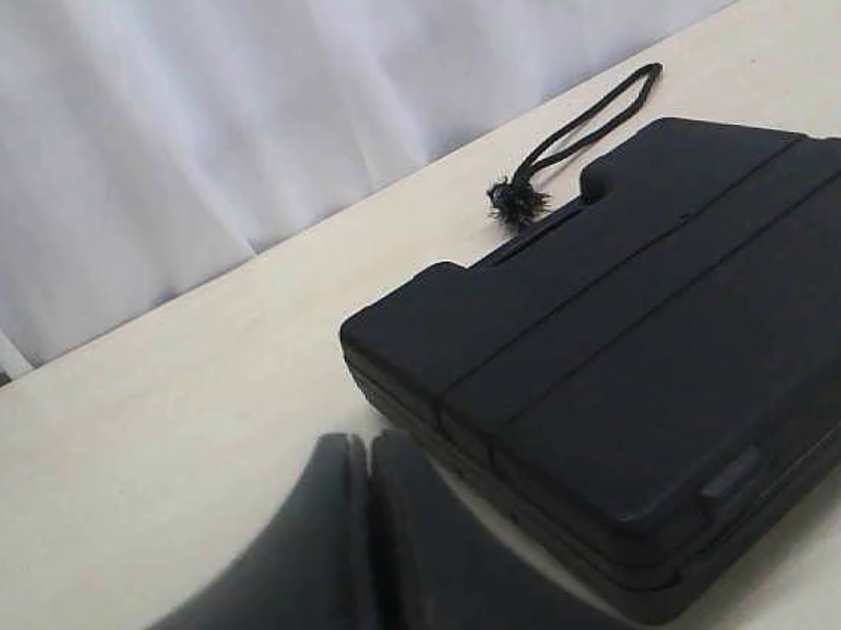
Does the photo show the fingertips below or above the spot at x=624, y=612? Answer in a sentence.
In the photo, the fingertips are above the spot at x=624, y=612.

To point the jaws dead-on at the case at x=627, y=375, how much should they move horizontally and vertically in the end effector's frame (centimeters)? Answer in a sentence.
The in-plane displacement from the gripper axis to the case at x=627, y=375 amounts to 10.2 cm right and 4.8 cm down.

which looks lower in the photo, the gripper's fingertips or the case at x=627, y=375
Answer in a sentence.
In the photo, the gripper's fingertips appear lower than the case at x=627, y=375.

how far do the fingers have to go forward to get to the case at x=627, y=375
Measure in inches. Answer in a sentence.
The axial distance from the jaws to the case at x=627, y=375 is 6.3 in.

